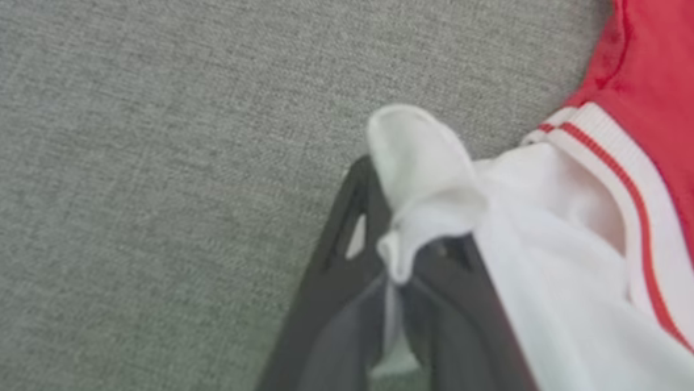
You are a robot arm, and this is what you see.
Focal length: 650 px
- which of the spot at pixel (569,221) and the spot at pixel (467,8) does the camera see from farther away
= spot at pixel (467,8)
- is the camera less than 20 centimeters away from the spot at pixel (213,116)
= yes
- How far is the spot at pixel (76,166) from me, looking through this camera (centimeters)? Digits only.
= 14.3
